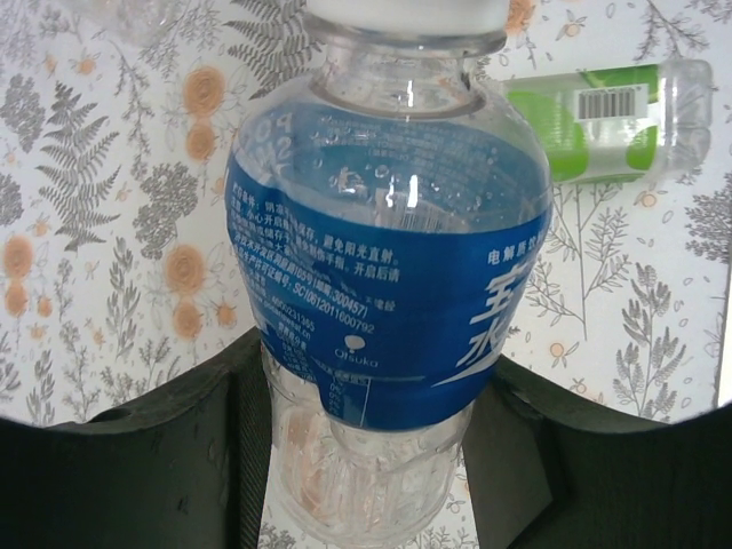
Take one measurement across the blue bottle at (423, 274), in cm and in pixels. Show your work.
Real size ≈ 5.3 cm
Endpoints: (243, 274), (528, 274)
Size in pixels = 528 - 243 = 285 px
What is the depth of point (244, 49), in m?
0.35
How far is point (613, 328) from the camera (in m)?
0.28
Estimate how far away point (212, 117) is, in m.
0.36
